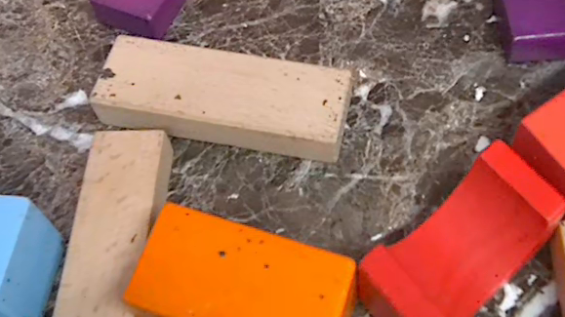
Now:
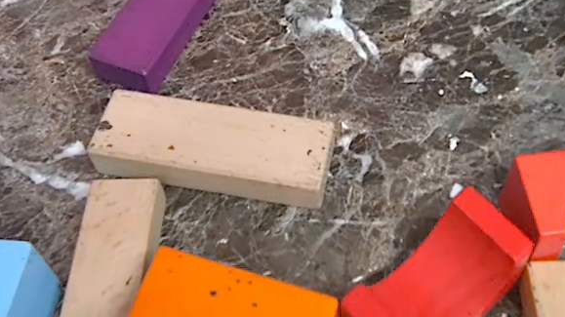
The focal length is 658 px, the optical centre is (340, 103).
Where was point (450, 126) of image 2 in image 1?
[476, 74]
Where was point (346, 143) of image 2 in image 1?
[365, 93]
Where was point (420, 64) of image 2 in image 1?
[443, 8]
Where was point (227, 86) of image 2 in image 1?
[237, 32]
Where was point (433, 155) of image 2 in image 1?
[458, 106]
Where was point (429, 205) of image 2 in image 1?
[453, 159]
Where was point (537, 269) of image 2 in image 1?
out of view
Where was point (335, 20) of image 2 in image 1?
out of view
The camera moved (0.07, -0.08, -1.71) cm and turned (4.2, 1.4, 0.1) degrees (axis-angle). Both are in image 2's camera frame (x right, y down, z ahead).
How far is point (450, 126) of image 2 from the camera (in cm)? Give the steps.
Match in image 1: (476, 74)
Lens distortion: small
With the camera's turn undone = (476, 74) rotated by (-4.2, -1.4, -0.1) degrees = (459, 122)
Shift in x = 459 - 450 = 9 px, too small to triangulate
Estimated depth ≈ 26.6 cm
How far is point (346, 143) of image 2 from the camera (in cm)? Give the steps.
Match in image 1: (365, 93)
Lens distortion: small
With the camera's turn undone = (365, 93) rotated by (-4.2, -1.4, -0.1) degrees = (349, 141)
Shift in x = 349 - 346 = 3 px, too small to triangulate
Estimated depth ≈ 26.2 cm
